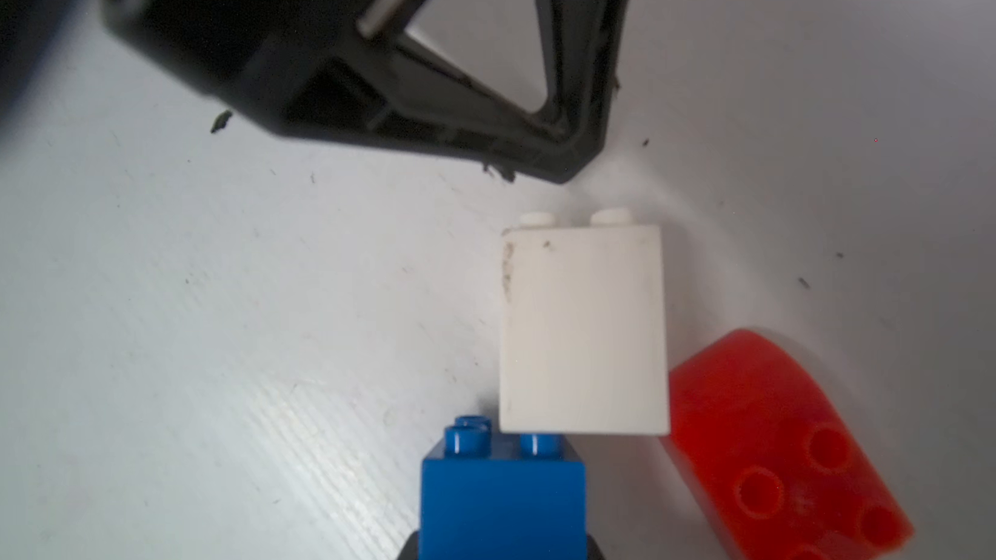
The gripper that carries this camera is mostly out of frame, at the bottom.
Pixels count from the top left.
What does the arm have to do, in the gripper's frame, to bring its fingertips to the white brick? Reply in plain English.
The move that takes the tool tip to the white brick, in its own frame, is 18 mm to the right, 49 mm up and 15 mm forward.

